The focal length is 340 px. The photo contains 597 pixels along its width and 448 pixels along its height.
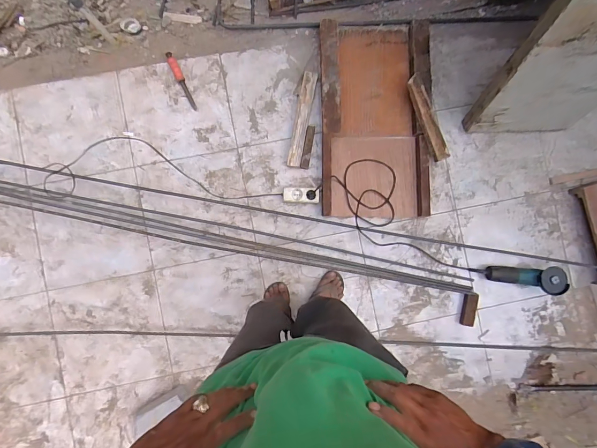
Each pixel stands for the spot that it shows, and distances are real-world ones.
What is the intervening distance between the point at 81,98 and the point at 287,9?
0.892 metres

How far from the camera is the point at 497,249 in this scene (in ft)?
4.529

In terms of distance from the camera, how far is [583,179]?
1.377 meters

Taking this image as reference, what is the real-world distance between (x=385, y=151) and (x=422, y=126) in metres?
0.162

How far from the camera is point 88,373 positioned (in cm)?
132.8

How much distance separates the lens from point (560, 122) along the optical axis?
134.4 cm

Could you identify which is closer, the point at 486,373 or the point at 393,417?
the point at 393,417

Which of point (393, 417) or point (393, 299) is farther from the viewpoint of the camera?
point (393, 299)

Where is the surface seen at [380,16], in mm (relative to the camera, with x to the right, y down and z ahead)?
(341, -857, 1428)

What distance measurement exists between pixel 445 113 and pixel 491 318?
83.8cm

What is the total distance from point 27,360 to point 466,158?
189.3 cm

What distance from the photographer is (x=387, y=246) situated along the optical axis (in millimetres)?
1359

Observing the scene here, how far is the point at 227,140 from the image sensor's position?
4.402 feet

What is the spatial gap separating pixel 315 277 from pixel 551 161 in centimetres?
107.1

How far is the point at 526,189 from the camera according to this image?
139.3 centimetres

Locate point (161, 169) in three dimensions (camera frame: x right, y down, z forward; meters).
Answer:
(-0.536, -0.212, 1.348)

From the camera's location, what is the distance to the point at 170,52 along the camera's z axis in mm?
1360

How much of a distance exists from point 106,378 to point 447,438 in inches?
53.02

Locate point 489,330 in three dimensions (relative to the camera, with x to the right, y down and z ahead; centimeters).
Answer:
(75.0, 42.0, 135.8)

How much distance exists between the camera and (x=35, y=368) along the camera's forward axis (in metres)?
1.324

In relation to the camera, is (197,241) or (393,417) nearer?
(393,417)
